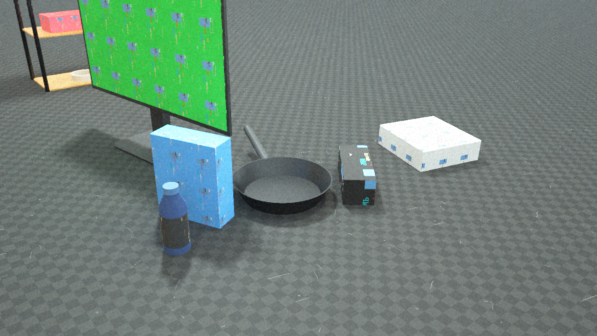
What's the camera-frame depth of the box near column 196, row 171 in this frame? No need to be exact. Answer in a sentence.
In this image, the depth of the box near column 196, row 171 is roughly 104 centimetres.
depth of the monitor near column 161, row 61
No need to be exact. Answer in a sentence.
From where the picture was taken, the monitor near column 161, row 61 is about 130 centimetres away.
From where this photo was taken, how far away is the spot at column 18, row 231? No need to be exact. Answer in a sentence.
Seen from the camera, the spot at column 18, row 231 lies at a depth of 106 centimetres.
